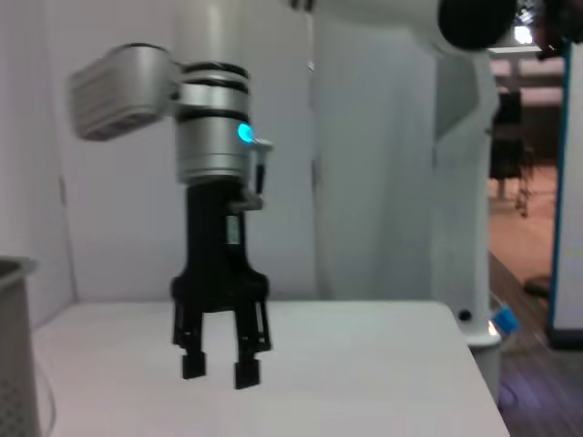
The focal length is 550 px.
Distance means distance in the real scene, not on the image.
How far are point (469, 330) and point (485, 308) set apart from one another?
0.090 metres

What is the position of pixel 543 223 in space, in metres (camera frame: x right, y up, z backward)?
(2.119, -0.012, -4.606)

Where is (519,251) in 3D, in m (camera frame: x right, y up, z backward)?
(1.586, -0.202, -3.791)

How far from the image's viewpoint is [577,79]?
221.5 cm

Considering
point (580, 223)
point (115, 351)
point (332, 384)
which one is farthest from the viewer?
point (580, 223)

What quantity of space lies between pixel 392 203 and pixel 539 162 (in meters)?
5.078

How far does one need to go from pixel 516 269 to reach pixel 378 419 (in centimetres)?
317.7

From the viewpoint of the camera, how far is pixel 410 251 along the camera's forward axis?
930 millimetres

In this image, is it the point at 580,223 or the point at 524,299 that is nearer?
the point at 580,223

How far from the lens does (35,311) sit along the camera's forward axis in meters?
0.796

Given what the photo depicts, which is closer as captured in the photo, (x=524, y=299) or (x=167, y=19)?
(x=167, y=19)

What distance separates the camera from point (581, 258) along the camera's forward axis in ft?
7.710

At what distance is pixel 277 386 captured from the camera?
0.582 m

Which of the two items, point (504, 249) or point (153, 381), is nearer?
point (153, 381)

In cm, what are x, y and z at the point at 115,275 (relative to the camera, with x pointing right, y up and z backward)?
(-27.2, -8.5, -89.1)

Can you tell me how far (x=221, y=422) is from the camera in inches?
20.43

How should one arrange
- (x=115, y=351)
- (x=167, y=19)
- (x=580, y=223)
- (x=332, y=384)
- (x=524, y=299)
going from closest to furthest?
(x=332, y=384)
(x=115, y=351)
(x=167, y=19)
(x=580, y=223)
(x=524, y=299)

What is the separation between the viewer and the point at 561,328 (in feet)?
7.806

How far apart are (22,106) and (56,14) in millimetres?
157

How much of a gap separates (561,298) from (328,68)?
6.506 ft

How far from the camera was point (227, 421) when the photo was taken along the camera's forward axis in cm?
52.0

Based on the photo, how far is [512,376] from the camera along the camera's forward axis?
6.917 ft

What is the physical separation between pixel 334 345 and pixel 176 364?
190 millimetres
